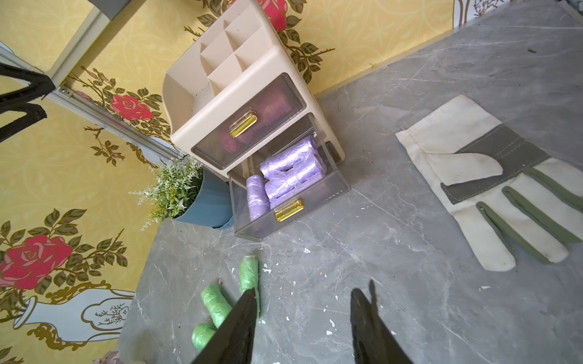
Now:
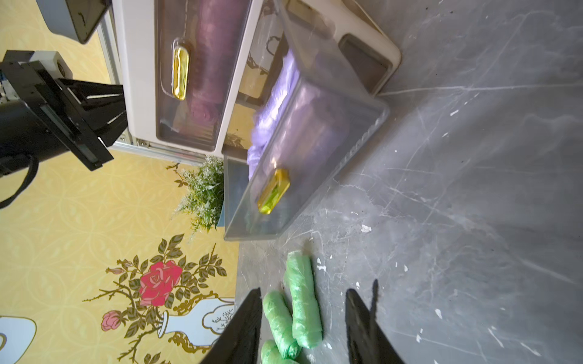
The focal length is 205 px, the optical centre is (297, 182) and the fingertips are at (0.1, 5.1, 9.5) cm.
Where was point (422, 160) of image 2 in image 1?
[345, 224]
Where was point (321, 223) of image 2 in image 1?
[273, 240]
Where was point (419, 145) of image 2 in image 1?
[345, 216]
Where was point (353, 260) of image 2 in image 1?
[294, 268]
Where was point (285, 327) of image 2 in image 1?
[227, 310]
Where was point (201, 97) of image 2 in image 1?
[240, 138]
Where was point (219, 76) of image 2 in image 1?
[259, 133]
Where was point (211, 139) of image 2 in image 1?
[222, 160]
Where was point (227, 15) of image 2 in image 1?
[283, 112]
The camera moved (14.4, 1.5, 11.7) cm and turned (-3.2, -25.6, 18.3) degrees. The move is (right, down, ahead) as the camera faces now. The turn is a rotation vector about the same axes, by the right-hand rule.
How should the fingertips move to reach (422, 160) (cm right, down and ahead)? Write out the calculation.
Same point in image 1: (345, 224)
Lens distortion: small
Without the rotation = (345, 224) rotated by (3.2, 25.6, -18.3) degrees = (472, 183)
Disparity in x = 472 - 422 = 50 px
Pixels from centre = 472 - 297 = 175 px
Depth = (focal length * move right - pixels from centre * move ahead) / disparity = (205 * 14.4 - 175 * 11.7) / 50 = (2952 - 2047.5) / 50 = 904.5 / 50 = 18.1 cm
Right of the camera = (x - centre x) * depth / focal length = (422 - 297) * 18.1 / 205 = 11.0 cm
Down from the camera = (y - centre y) * depth / focal length = (160 - 182) * 18.1 / 205 = -1.9 cm
From the fingertips = (right, down, depth) - fingertips = (11.0, -1.9, 18.1) - (0.1, 5.1, 9.5) = (10.9, -7.0, 8.6) cm
If I closed now, would that point be between the fingertips? no
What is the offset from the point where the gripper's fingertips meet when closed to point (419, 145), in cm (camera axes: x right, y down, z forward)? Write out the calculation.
Same point in image 1: (345, 216)
Lens distortion: small
Without the rotation = (345, 216) rotated by (3.2, 25.6, -18.3) degrees = (469, 173)
Disparity in x = 469 - 419 = 50 px
Pixels from centre = 469 - 297 = 172 px
Depth = (focal length * move right - pixels from centre * move ahead) / disparity = (205 * 14.4 - 172 * 11.7) / 50 = (2952 - 2012.4) / 50 = 939.6 / 50 = 18.8 cm
Right of the camera: about 11.1 cm
Down from the camera: about -3.2 cm
From the fingertips = (right, down, depth) - fingertips = (11.1, -3.2, 18.8) - (0.1, 5.1, 9.5) = (11.0, -8.3, 9.3) cm
If I closed now, would that point be between the fingertips? no
